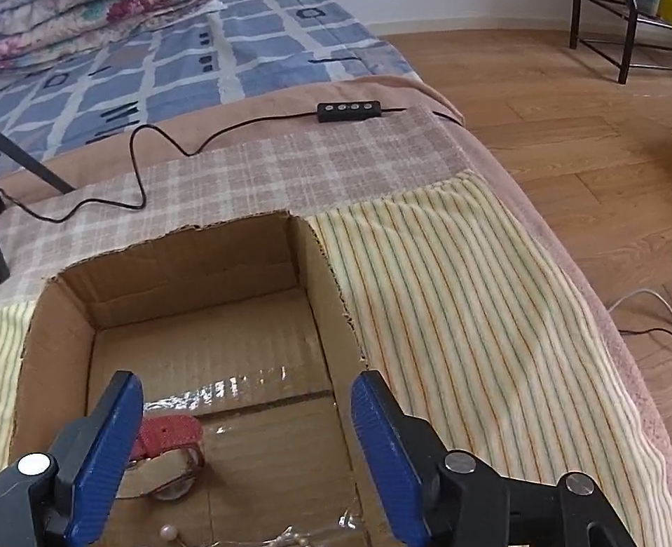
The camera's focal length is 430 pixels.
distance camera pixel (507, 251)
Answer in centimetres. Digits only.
29.5

